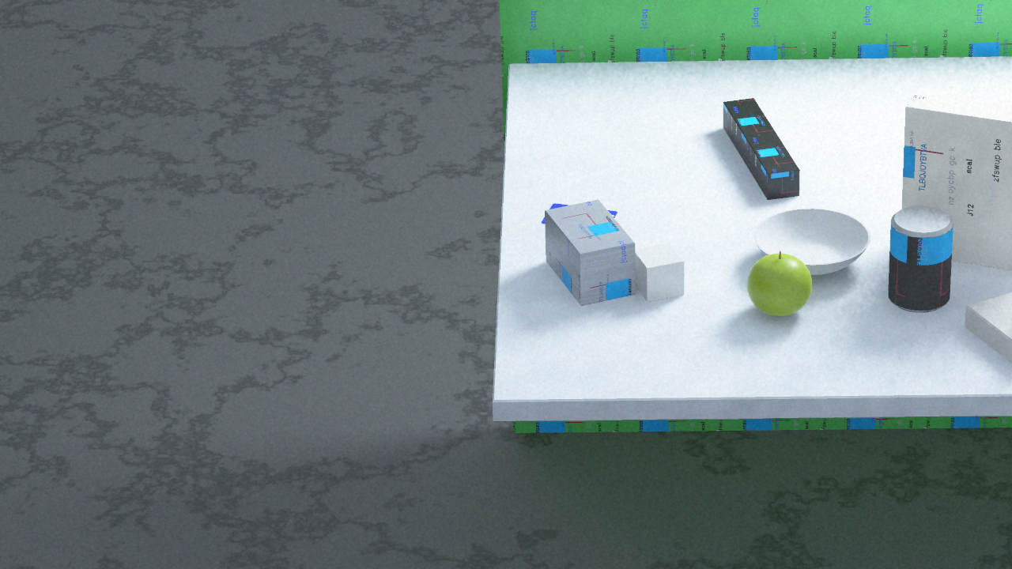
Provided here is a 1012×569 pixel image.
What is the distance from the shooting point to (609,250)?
393.3 centimetres

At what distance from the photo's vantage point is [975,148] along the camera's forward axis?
155.10 inches

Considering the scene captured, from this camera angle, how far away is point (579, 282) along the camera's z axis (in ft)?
12.94

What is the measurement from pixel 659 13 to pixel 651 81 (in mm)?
95

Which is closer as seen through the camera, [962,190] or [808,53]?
[962,190]

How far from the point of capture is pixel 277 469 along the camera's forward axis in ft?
15.65

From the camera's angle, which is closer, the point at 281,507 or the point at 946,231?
the point at 946,231

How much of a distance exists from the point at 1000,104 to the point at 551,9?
30.60 inches

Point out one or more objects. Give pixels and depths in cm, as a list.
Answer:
- can (920, 258): 388.1 cm

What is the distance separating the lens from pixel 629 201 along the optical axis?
418.0 centimetres

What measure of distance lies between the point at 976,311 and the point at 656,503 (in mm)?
921

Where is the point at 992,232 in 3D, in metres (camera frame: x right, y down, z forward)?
(0.592, -0.063, 3.987)

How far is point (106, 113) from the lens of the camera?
5767 mm

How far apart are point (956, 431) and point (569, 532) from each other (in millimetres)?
618

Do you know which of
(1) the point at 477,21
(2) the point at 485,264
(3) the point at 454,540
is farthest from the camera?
(1) the point at 477,21

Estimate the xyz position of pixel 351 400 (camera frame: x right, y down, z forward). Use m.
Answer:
(-0.232, 0.174, 4.927)

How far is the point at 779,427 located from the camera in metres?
4.82

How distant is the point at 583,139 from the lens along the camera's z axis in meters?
4.33
